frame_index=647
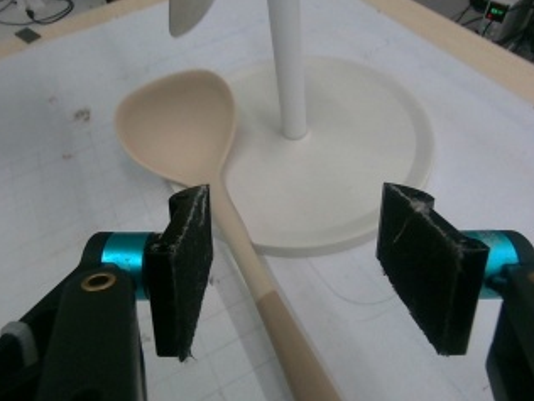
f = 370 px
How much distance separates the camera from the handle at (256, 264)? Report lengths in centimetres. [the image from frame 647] approximately 21 centimetres
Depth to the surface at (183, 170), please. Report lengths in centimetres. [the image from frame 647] approximately 27 centimetres
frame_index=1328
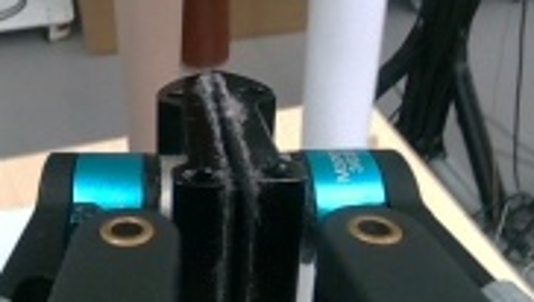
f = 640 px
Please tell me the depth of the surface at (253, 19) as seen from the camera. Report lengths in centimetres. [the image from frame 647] approximately 43 centimetres
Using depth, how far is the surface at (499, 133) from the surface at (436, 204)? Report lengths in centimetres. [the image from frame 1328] approximately 126 centimetres
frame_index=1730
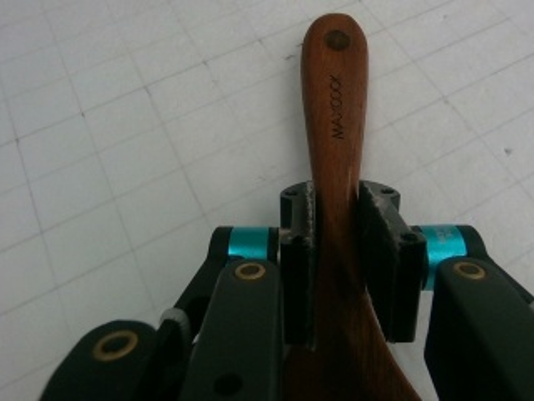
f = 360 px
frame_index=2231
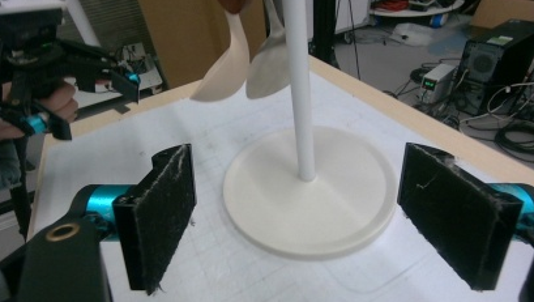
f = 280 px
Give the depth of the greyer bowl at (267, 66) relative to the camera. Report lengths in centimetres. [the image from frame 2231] approximately 30 centimetres
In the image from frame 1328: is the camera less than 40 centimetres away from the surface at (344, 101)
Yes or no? yes
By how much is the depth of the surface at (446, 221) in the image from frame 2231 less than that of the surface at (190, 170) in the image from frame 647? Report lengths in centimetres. 20 centimetres
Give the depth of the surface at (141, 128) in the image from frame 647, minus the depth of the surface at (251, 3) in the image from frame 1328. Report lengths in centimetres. -179 centimetres
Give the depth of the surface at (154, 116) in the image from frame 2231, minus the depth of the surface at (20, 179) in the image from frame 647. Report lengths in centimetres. 22 centimetres
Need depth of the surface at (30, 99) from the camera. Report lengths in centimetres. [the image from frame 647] approximately 38 centimetres
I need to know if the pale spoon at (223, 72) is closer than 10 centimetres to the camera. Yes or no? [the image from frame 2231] no
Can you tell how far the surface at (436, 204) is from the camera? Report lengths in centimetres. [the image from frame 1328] approximately 63 centimetres
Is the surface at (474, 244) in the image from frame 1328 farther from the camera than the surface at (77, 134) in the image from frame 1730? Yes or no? yes
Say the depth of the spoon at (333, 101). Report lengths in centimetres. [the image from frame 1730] approximately 10 centimetres
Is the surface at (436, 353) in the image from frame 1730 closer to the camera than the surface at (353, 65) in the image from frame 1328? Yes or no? yes
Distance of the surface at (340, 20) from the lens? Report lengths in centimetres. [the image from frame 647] approximately 41 centimetres
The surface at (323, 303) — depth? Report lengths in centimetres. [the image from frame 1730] approximately 8 centimetres
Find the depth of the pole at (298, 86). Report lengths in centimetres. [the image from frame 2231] approximately 27 centimetres
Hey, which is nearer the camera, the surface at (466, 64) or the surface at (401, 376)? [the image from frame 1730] the surface at (401, 376)
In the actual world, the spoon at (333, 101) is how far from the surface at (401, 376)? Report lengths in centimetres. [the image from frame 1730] approximately 7 centimetres
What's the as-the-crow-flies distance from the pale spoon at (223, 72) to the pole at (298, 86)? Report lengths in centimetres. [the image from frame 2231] approximately 7 centimetres
